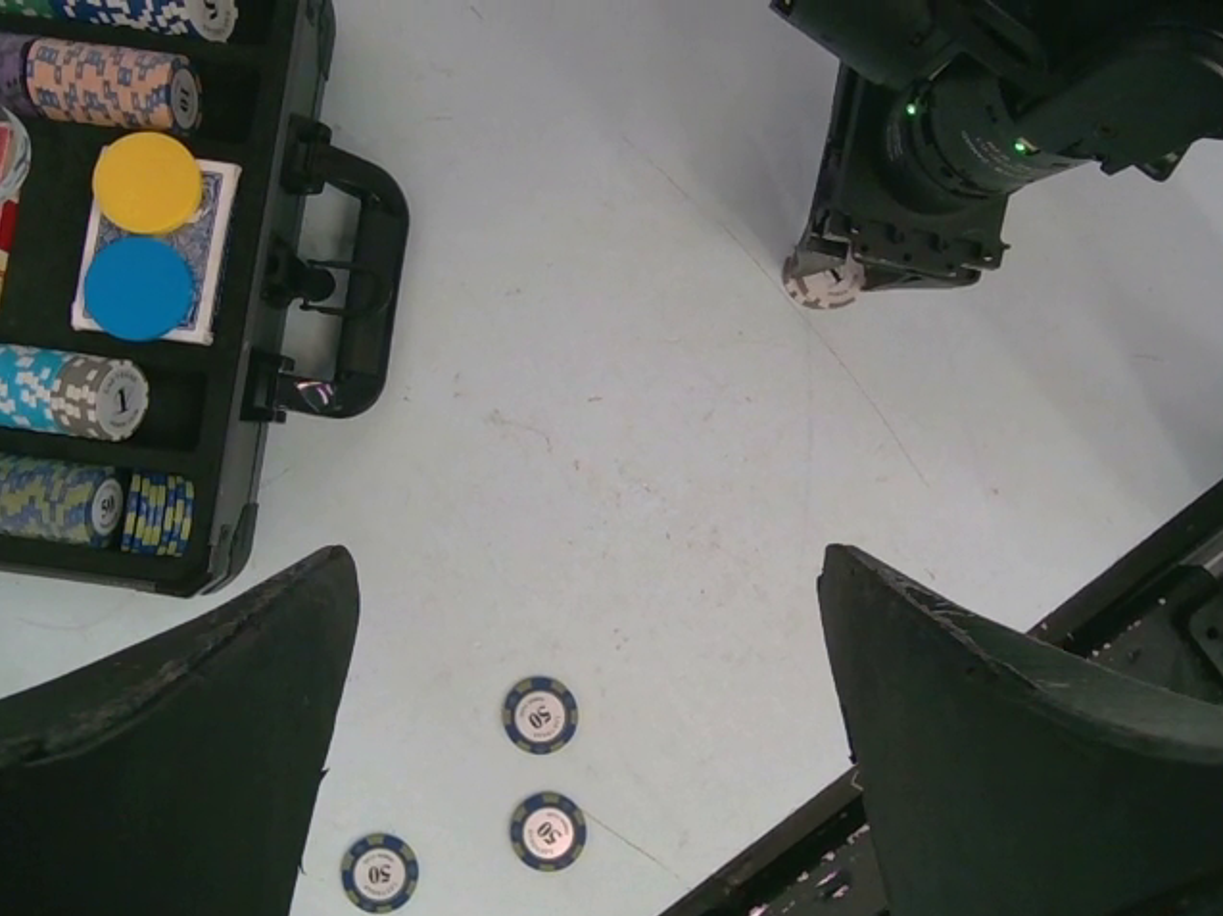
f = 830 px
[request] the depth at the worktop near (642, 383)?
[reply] 45.7 cm.
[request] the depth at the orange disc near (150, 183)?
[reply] 39.4 cm.
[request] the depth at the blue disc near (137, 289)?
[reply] 39.1 cm.
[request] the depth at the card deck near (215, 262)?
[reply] 39.9 cm.
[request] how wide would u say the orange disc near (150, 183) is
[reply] 5.1 cm.
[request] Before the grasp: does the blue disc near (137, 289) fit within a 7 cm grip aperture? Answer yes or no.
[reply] Yes.
